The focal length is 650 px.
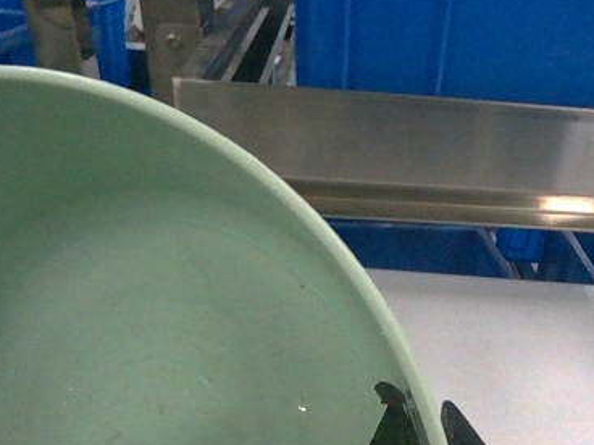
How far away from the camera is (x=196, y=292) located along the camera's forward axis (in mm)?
113

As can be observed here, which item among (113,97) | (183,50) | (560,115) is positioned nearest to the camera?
(113,97)

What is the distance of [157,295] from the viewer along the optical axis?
0.382 ft

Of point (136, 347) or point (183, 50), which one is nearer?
point (136, 347)

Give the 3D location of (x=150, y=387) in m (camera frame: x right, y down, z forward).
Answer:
(-0.026, 0.030, 0.118)

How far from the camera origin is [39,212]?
0.369ft

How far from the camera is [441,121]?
1.525ft

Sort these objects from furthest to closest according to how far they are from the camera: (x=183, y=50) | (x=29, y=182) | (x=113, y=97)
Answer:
(x=183, y=50) > (x=29, y=182) > (x=113, y=97)

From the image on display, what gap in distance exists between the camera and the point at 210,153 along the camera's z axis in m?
0.08

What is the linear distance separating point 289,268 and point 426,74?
0.39m

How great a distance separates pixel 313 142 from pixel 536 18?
0.18 metres

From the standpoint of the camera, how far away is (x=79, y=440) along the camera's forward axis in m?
0.12

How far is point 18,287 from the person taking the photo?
0.12m

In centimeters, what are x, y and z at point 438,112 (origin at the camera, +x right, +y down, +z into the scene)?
(10.1, -7.9, 46.1)

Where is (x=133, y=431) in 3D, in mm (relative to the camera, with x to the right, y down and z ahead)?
(-30, 38, 119)

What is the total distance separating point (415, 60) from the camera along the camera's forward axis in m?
0.46

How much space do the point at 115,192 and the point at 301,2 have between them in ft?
1.26

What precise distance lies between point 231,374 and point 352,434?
2.6cm

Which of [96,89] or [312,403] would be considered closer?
[96,89]

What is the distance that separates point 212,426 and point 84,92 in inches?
2.55

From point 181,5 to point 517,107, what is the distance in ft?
0.95

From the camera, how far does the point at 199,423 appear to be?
116 mm

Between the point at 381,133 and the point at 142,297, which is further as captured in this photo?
the point at 381,133
